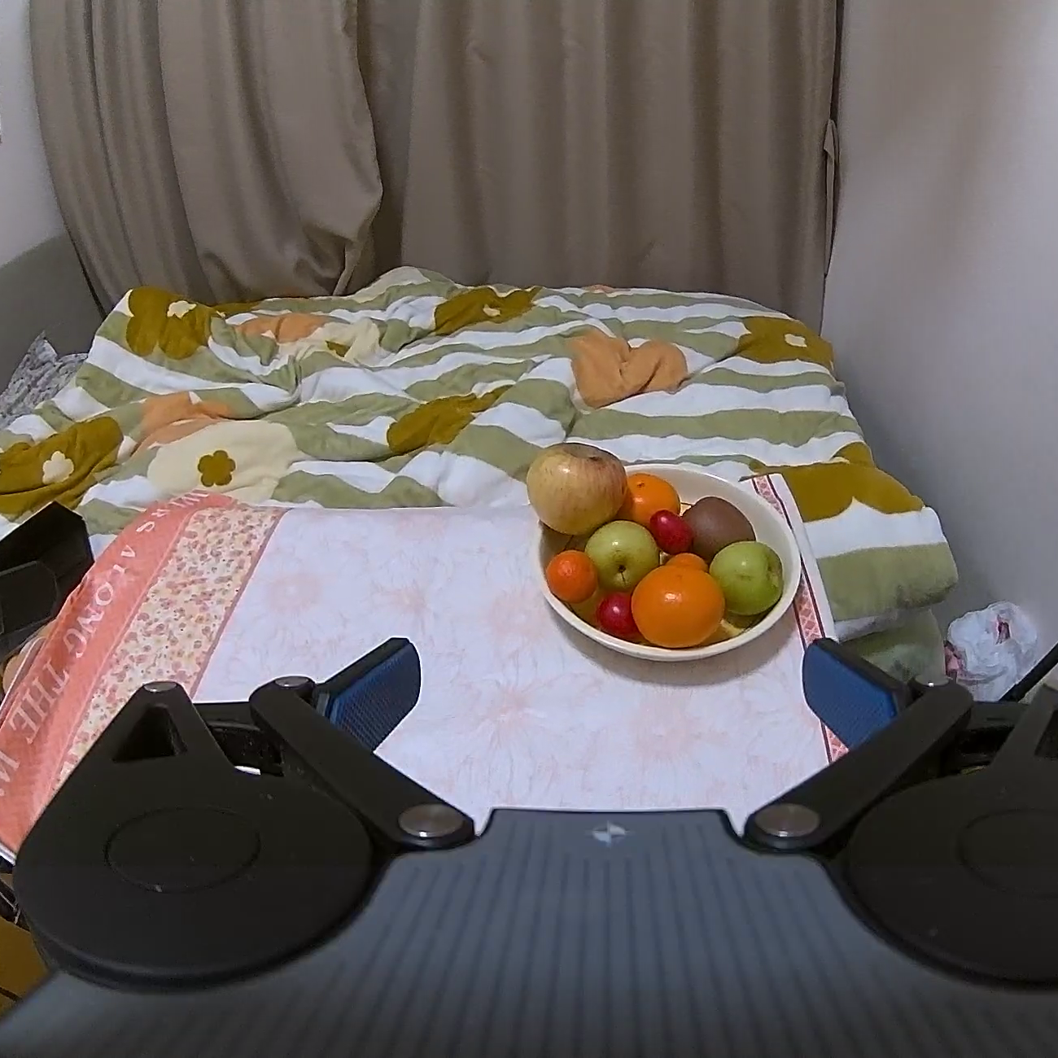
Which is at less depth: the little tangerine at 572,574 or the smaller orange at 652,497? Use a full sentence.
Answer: Of the two, the little tangerine at 572,574 and the smaller orange at 652,497, the one nearest the camera is the little tangerine.
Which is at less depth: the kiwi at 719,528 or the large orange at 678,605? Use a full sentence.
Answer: Of the two, the kiwi at 719,528 and the large orange at 678,605, the one nearest the camera is the large orange.
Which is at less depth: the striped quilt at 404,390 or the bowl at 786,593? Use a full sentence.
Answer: Of the two, the striped quilt at 404,390 and the bowl at 786,593, the one nearest the camera is the bowl.
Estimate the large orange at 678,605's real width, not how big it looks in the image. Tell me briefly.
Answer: The large orange at 678,605 measures 0.060 m across.
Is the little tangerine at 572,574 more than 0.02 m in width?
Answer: yes
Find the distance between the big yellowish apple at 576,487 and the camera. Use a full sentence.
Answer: The big yellowish apple at 576,487 is at a depth of 0.431 m.
